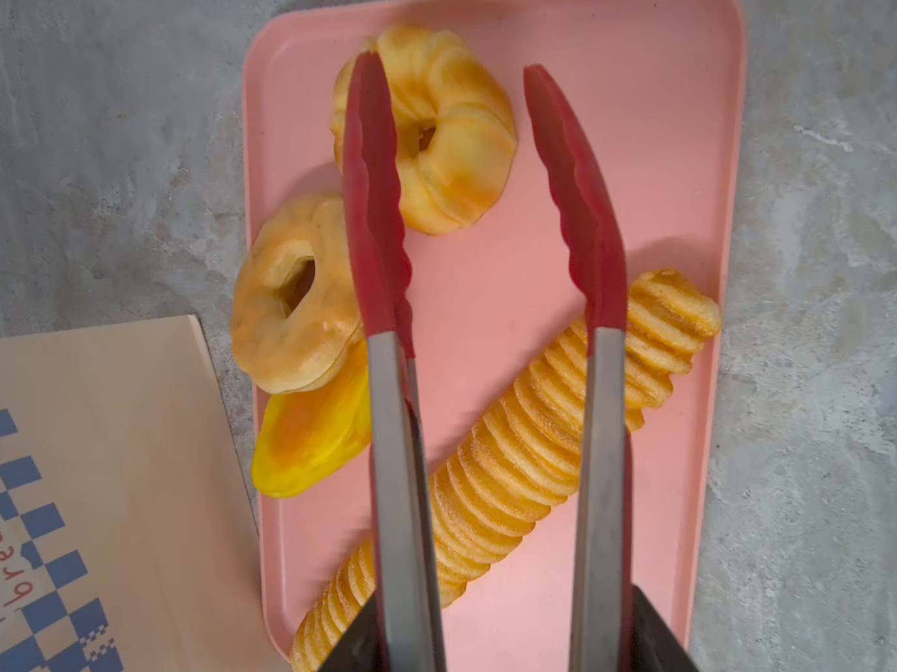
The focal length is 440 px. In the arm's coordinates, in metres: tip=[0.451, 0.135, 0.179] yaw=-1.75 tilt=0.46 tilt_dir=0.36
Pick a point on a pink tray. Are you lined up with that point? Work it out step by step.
Pink tray: pixel (667, 74)
Going straight down, the gripper lands at: (572, 445)
Gap right in the image ≈ 0.041 m
Gap up in the image ≈ 0.169 m
Image right, in the arm's axes = (cos(yaw), sin(yaw)) = (cos(-1.75), sin(-1.75)) = (-0.178, -0.984)
Image up, in the arm's axes = (-sin(yaw), cos(yaw)) = (0.984, -0.178)
Move = gap right × image right + gap up × image up = 0.041 × (-0.178, -0.984) + 0.169 × (0.984, -0.178) = (0.159, -0.070) m
Target = tip + move = (0.451, 0.135) + (0.159, -0.070) = (0.610, 0.065) m
Length of the move = √(0.159² + (-0.070)²) = 0.174 m
Lined up (within 0.02 m)? 0.174 ≥ 0.02, so no
